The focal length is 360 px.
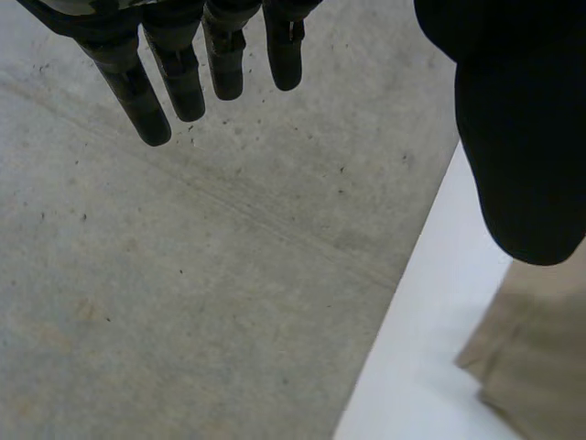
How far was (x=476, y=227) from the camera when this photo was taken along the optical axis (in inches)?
16.64

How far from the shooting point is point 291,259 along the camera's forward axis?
0.58 metres

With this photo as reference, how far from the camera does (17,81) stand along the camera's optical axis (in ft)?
1.92

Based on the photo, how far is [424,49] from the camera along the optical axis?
27.04 inches

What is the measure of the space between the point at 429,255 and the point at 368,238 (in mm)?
109

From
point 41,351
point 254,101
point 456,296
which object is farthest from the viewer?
point 254,101

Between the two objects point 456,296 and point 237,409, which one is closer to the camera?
point 456,296

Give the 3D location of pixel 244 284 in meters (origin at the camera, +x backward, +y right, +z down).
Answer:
(-0.560, -0.076, 0.096)

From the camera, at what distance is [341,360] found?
55.3 cm

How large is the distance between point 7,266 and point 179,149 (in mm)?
304

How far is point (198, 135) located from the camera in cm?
60.0

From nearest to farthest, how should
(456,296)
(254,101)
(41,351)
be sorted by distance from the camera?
(456,296)
(41,351)
(254,101)

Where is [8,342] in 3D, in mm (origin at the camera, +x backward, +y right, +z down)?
(-506, -405, 169)

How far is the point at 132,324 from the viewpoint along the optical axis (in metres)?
0.53

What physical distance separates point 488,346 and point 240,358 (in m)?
0.35

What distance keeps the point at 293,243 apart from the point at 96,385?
352 millimetres

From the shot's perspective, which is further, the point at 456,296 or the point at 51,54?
the point at 51,54

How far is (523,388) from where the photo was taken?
24.6cm

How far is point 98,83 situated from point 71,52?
2.91 inches

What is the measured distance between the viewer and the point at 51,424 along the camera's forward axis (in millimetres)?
492

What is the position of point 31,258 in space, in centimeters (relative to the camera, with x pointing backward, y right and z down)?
(-53.1, -39.1, 5.3)

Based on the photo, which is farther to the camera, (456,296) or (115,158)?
(115,158)

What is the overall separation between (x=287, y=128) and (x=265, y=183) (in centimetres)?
10.7
